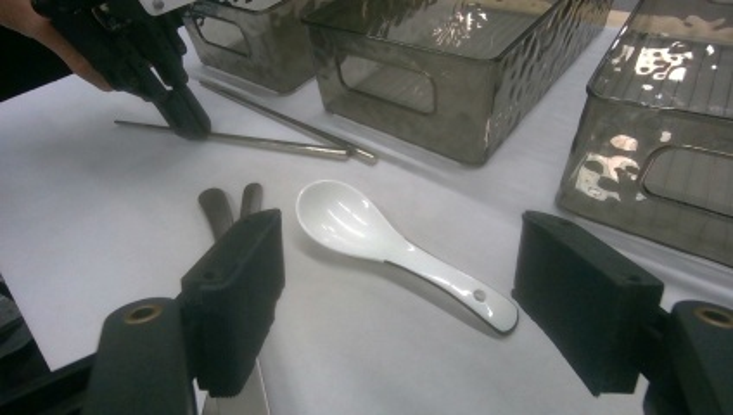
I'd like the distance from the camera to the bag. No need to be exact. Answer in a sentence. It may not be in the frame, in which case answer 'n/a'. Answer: n/a
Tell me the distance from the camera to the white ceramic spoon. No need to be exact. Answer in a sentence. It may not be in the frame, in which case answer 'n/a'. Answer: I'd estimate 216 mm.
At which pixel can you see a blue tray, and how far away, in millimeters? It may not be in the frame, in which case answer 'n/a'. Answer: n/a
